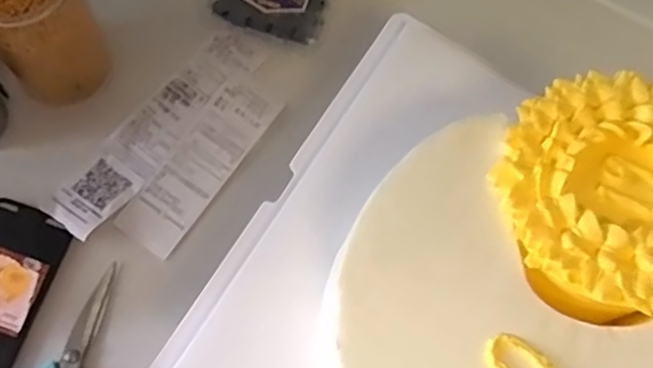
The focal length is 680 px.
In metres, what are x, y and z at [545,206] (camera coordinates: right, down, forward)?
(0.112, 0.012, 0.352)

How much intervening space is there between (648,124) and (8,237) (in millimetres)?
478

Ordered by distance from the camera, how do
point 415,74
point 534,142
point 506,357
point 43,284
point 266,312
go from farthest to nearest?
point 43,284, point 415,74, point 266,312, point 534,142, point 506,357

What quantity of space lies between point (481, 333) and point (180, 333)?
0.615 feet

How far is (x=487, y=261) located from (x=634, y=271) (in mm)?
71

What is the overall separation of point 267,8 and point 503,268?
0.366 metres

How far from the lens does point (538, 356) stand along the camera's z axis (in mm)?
328

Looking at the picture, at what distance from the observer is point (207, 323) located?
0.408 m

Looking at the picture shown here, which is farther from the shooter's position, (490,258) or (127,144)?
(127,144)

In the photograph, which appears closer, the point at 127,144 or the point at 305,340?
the point at 305,340

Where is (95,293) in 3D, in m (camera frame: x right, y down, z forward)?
(-0.190, 0.090, 0.548)

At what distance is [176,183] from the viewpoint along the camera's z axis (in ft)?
1.910

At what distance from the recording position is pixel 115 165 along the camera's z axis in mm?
582

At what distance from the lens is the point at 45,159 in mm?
586

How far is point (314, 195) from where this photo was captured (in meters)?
0.443

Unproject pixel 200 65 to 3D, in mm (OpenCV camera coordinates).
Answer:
(-117, -109, 627)

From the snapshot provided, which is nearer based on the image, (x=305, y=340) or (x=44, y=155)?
(x=305, y=340)

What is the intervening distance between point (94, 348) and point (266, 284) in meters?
0.202

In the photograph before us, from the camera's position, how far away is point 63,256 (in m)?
0.553

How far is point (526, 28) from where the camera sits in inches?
29.36

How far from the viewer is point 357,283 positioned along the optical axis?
0.335m

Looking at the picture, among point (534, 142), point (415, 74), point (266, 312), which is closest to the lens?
point (534, 142)

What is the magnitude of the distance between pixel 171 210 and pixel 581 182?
34.4 centimetres
